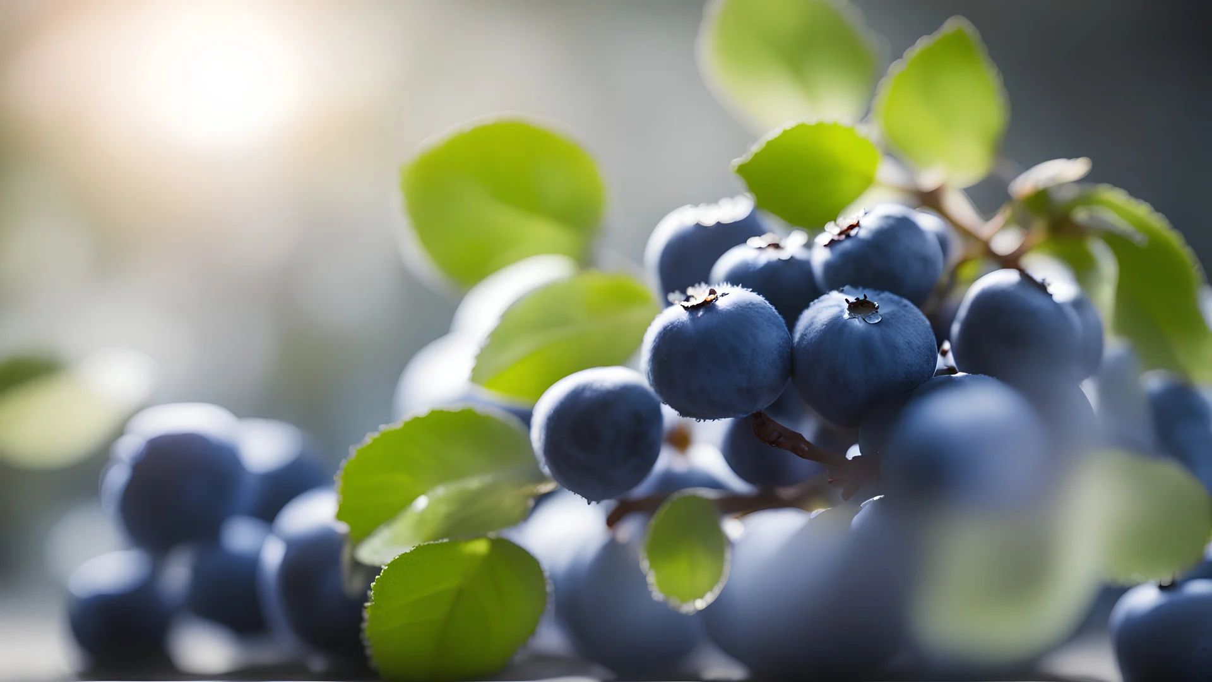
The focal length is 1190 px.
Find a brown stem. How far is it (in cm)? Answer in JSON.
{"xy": [730, 500], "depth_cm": 10.4}
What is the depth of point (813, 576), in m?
0.10
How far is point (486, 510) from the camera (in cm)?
10.2
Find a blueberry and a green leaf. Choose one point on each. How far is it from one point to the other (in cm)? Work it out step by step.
Blueberry: pixel (807, 598), depth ≈ 9.8 cm
Green leaf: pixel (500, 197), depth ≈ 12.4 cm
Difference across the image ≈ 4.5 cm
Depth difference = 12.4 - 9.8 = 2.6 cm
Distance = sqrt(difference across the image^2 + depth difference^2) = sqrt(4.5^2 + 2.6^2) = 5.2 cm
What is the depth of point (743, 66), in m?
0.12
